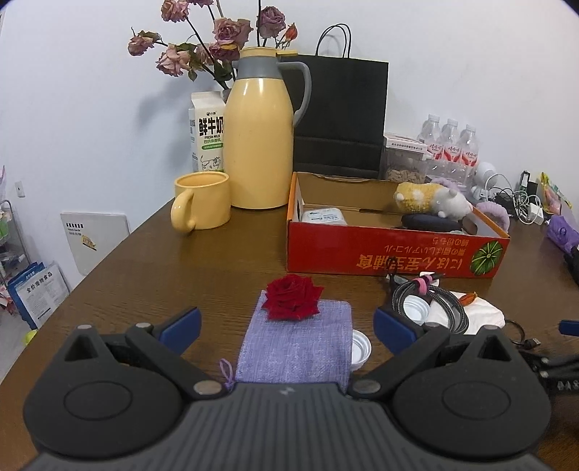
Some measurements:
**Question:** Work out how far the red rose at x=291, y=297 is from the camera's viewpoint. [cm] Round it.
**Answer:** 25 cm, roughly.

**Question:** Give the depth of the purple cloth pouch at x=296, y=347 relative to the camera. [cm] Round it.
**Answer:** That's 22 cm.

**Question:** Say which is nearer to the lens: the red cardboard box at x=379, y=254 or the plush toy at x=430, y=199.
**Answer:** Going with the red cardboard box.

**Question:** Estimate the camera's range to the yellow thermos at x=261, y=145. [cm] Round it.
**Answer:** 46 cm, roughly.

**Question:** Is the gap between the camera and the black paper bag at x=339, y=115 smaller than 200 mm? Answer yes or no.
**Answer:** no

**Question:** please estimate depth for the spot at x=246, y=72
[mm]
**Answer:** Somewhere near 419 mm.

